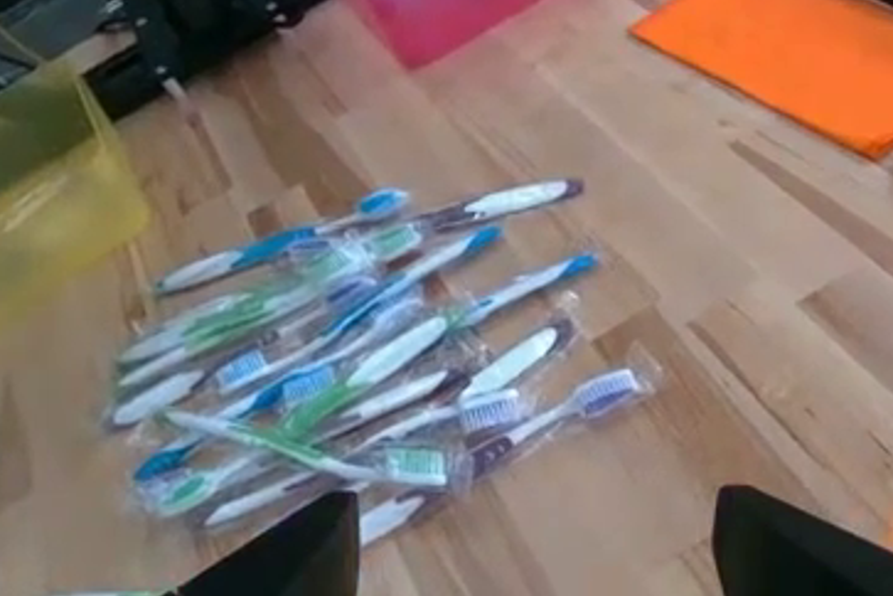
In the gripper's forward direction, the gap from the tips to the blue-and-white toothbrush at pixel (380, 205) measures 42 centimeters.
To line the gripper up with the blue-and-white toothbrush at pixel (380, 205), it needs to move 7 centimeters left.
